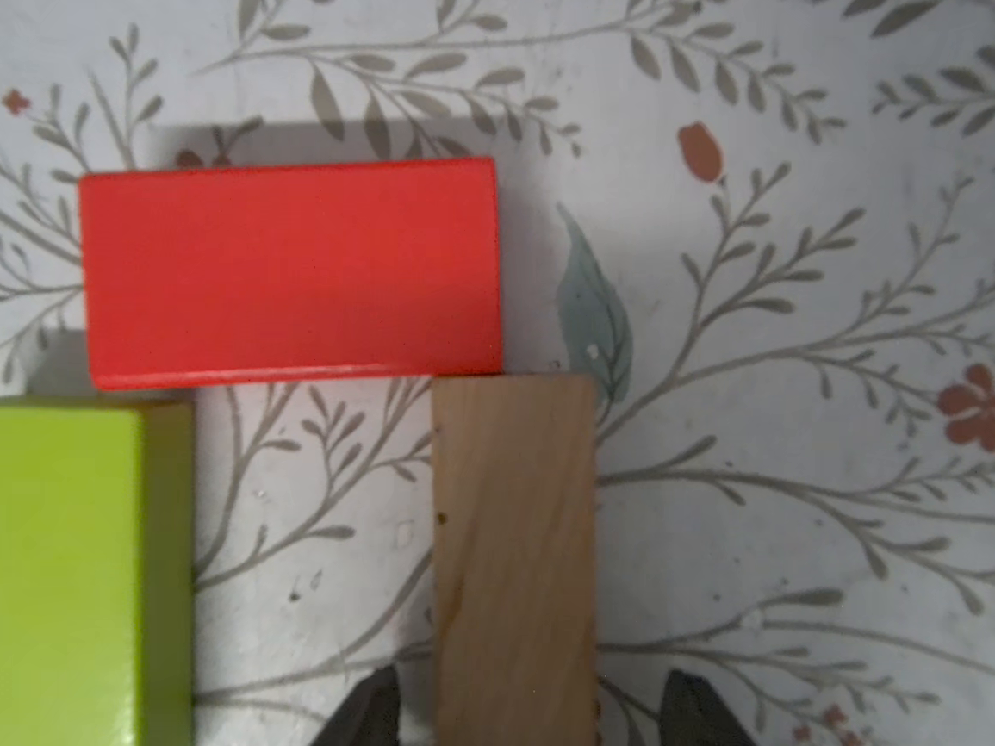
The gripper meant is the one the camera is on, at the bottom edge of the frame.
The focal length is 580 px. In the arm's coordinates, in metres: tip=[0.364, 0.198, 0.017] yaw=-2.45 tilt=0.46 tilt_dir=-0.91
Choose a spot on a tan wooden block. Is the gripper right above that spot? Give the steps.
Tan wooden block: pixel (516, 632)
Spot straight below the gripper: (543, 707)
Error right in the image ≈ -0.004 m
Error up in the image ≈ 0.017 m
Image right, in the arm's axes = (cos(yaw), sin(yaw)) = (cos(-2.45), sin(-2.45)) = (-0.770, -0.638)
Image up, in the arm's axes = (-sin(yaw), cos(yaw)) = (0.638, -0.770)
Move = error right · image right + error up · image up = -0.004 · (-0.770, -0.638) + 0.017 · (0.638, -0.770) = (0.014, -0.011) m
Goal = tip + move = (0.364, 0.198) + (0.014, -0.011) = (0.378, 0.187) m
Length of the move = √(0.014² + (-0.011)²) = 0.018 m
Lined up (within 0.02 m)? 0.018 < 0.02, so yes
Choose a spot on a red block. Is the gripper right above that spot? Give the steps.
Red block: pixel (290, 274)
Spot straight below the gripper: (543, 707)
Error right in the image ≈ -0.037 m
Error up in the image ≈ 0.065 m
Image right, in the arm's axes = (cos(yaw), sin(yaw)) = (cos(-2.45), sin(-2.45)) = (-0.770, -0.638)
Image up, in the arm's axes = (-sin(yaw), cos(yaw)) = (0.638, -0.770)
Move = error right · image right + error up · image up = -0.037 · (-0.770, -0.638) + 0.065 · (0.638, -0.770) = (0.070, -0.026) m
Goal = tip + move = (0.364, 0.198) + (0.070, -0.026) = (0.434, 0.172) m
Length of the move = √(0.070² + (-0.026)²) = 0.075 m
Lined up (within 0.02 m)? 0.075 ≥ 0.02, so no
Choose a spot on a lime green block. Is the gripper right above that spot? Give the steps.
Lime green block: pixel (49, 614)
Spot straight below the gripper: (543, 707)
Error right in the image ≈ -0.074 m
Error up in the image ≈ 0.017 m
Image right, in the arm's axes = (cos(yaw), sin(yaw)) = (cos(-2.45), sin(-2.45)) = (-0.770, -0.638)
Image up, in the arm's axes = (-sin(yaw), cos(yaw)) = (0.638, -0.770)
Move = error right · image right + error up · image up = -0.074 · (-0.770, -0.638) + 0.017 · (0.638, -0.770) = (0.068, 0.034) m
Goal = tip + move = (0.364, 0.198) + (0.068, 0.034) = (0.432, 0.232) m
Length of the move = √(0.068² + 0.034²) = 0.076 m
Lined up (within 0.02 m)? 0.076 ≥ 0.02, so no
